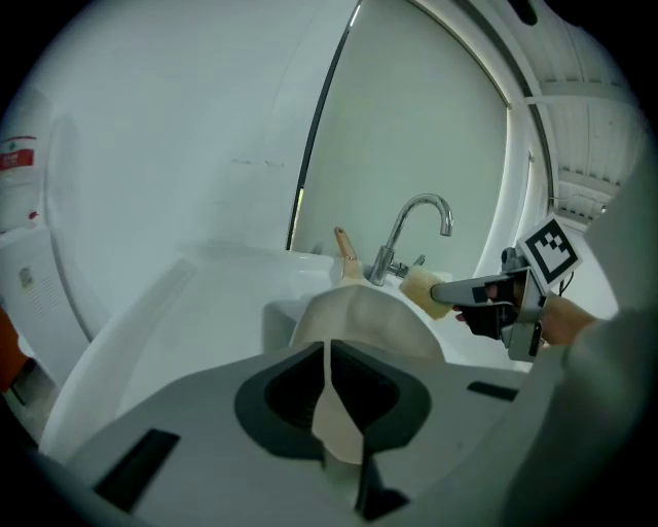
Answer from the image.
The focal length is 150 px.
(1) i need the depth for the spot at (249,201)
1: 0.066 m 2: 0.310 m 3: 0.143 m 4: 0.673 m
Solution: 2
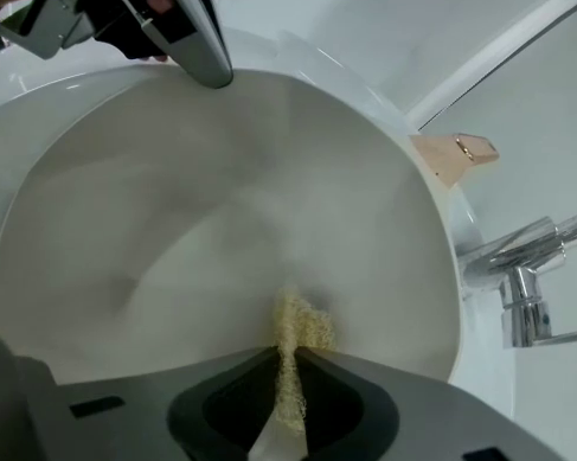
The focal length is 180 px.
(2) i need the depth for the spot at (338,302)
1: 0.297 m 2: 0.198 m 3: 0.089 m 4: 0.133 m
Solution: 4
